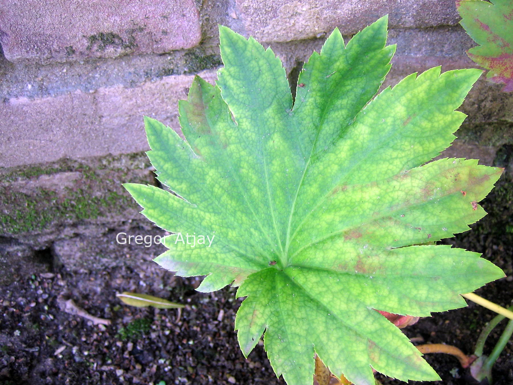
Which of the spot at pixel (434,266) and the yellow stem at (447,351) is at the greater distance from the camera? The yellow stem at (447,351)
Estimate the distance from the camera to the plant stem at (508,327). 37.0 cm
I want to know how far the spot at pixel (216,159) is from the camera. 32.8 cm
As seen in the photo, which lies farther from the camera: the large green palmate leaf at (321,203) or the fallen leaf fragment at (147,301)? The fallen leaf fragment
Say whether the spot at pixel (135,373) is located less than 92 cm from the camera that shot this. Yes or no? Yes
Find out if the spot at pixel (147,65) is farther than 20 cm from the camera
Yes or no? Yes
